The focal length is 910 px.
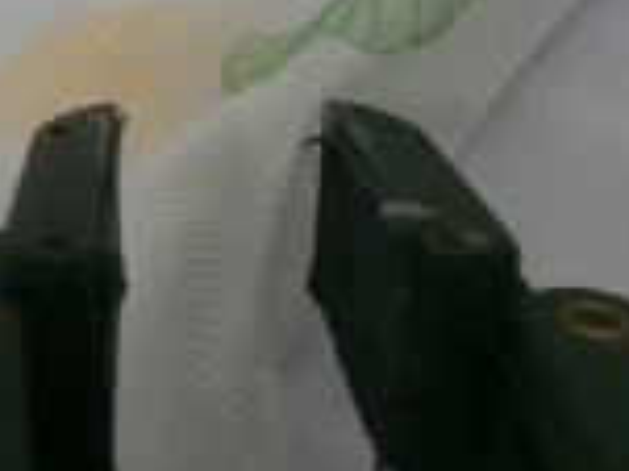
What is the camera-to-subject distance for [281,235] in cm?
12.1

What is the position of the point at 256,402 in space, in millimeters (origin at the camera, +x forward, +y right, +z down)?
(120, -8, 22)

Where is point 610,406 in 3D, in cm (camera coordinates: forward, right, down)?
(6.8, 2.0, 1.2)

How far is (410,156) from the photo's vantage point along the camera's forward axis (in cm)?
9.7

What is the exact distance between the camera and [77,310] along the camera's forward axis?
0.250ft

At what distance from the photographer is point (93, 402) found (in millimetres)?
79

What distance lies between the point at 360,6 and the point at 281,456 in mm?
66

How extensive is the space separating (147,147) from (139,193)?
11 mm

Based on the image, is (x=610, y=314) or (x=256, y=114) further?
(x=256, y=114)

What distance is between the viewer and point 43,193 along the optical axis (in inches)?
3.33

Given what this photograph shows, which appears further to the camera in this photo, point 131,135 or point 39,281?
point 131,135

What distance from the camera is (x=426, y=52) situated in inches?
5.36

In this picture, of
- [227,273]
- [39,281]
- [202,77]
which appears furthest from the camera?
[202,77]

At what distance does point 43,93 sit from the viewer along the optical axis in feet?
0.481

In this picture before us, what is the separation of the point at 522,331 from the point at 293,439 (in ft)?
0.156

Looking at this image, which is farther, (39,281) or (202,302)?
(202,302)

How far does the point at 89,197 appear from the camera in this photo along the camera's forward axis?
0.085 metres

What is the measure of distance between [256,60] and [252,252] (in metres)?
0.037

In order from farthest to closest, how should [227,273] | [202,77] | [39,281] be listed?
[202,77] → [227,273] → [39,281]

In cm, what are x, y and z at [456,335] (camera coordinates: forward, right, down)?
(8.1, 1.2, 0.8)

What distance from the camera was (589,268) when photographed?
13.6 cm
